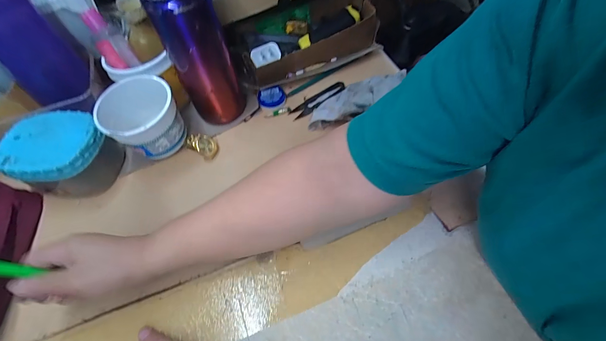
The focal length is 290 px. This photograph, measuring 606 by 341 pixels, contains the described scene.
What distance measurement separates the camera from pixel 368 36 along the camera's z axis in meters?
0.490

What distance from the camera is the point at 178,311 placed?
0.973ft

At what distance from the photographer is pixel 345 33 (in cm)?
44.0

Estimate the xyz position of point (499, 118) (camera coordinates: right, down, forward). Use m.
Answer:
(0.123, -0.033, 0.184)

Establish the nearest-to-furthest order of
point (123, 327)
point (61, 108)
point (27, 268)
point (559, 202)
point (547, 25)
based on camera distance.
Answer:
point (547, 25) → point (559, 202) → point (27, 268) → point (123, 327) → point (61, 108)

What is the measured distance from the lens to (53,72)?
0.383 meters

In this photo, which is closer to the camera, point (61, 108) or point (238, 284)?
point (238, 284)

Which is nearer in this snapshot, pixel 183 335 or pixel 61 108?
pixel 183 335

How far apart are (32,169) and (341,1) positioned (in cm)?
48.4

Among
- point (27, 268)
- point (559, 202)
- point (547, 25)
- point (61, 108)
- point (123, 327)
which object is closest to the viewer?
point (547, 25)

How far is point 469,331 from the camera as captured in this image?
0.888ft

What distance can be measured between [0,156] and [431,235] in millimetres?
497

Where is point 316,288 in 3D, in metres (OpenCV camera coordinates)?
(0.014, 0.121, 0.301)

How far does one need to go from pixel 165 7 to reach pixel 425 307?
0.390 meters

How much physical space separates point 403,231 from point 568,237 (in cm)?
15.0

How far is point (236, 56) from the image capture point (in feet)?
1.457

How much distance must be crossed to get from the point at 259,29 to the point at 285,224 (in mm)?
354

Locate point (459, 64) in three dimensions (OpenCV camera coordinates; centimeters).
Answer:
(10.1, -6.9, 18.9)

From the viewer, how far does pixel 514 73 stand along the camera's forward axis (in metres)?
0.167

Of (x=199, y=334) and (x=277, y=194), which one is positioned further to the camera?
(x=199, y=334)

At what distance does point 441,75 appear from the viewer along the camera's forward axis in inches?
7.78

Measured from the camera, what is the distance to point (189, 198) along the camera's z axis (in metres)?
0.360

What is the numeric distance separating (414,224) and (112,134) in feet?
1.192
